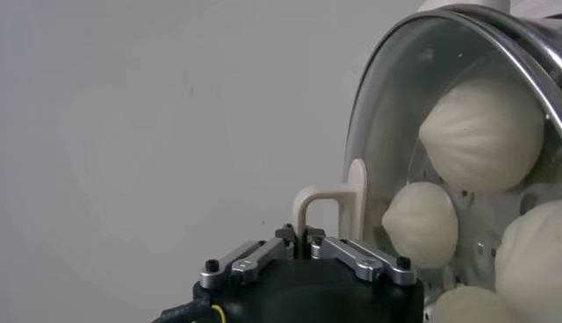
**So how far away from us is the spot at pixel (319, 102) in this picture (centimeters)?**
Around 50.3 cm

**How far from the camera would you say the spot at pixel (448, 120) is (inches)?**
Around 7.5 in

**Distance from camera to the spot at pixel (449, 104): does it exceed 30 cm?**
No

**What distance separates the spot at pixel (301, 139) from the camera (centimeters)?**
Around 50.9 cm

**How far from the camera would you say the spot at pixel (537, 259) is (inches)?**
Around 4.7 in

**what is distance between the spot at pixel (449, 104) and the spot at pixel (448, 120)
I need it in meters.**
Around 0.012 m

